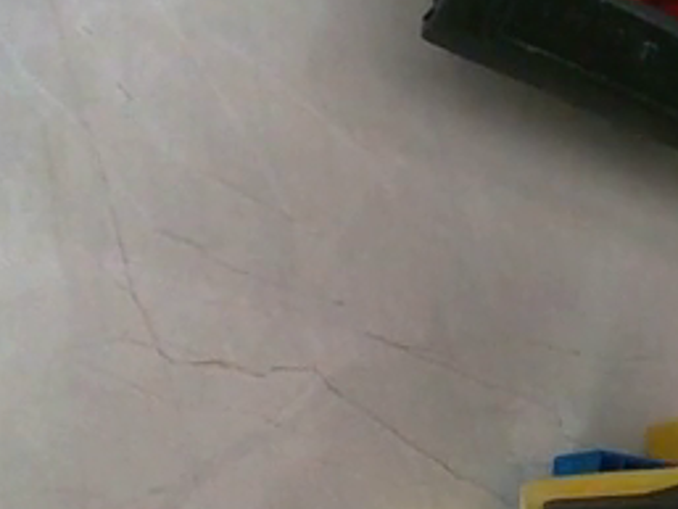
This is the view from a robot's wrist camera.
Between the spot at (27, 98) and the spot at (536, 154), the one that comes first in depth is the spot at (27, 98).
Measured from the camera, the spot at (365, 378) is 24.5 centimeters away.
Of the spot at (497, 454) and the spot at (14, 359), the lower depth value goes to the spot at (14, 359).
